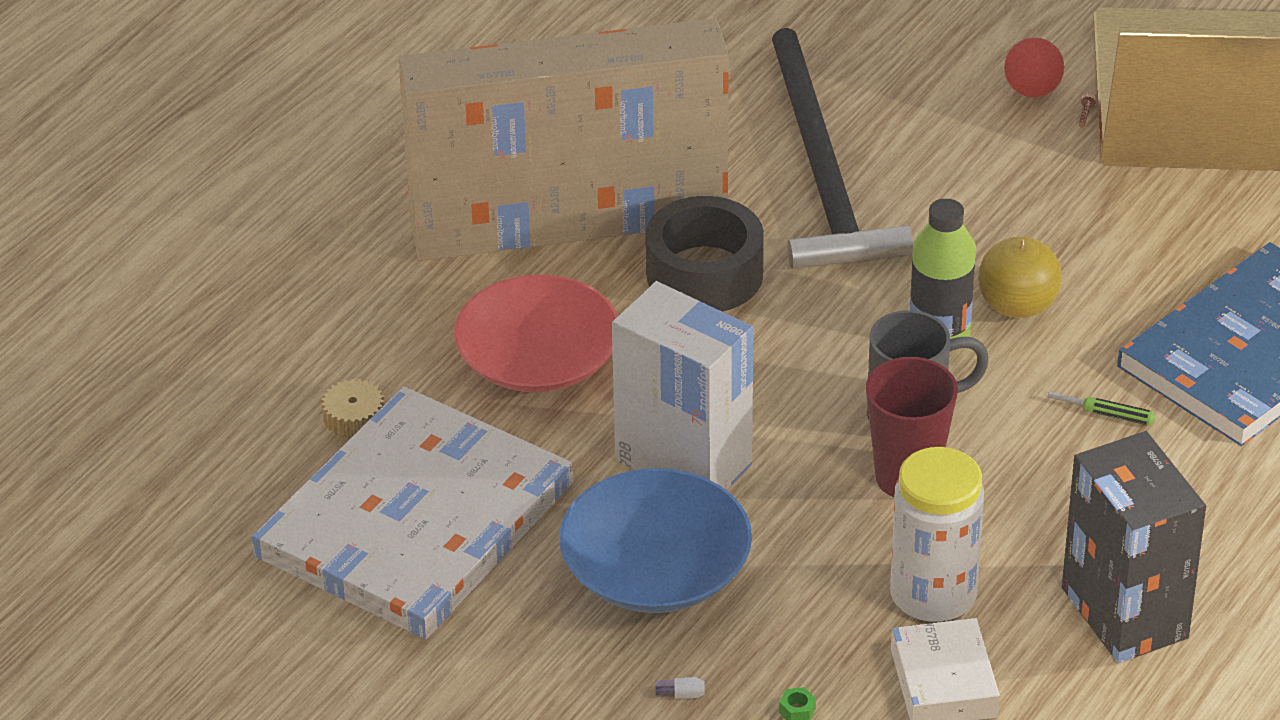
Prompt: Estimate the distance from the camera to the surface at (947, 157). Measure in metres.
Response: 3.37 metres

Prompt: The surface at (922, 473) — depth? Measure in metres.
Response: 2.87 metres

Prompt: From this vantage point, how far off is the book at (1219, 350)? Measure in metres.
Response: 3.14 metres

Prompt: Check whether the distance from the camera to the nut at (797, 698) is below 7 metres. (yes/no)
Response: yes

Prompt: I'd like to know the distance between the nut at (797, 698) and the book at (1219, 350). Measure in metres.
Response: 0.54 metres

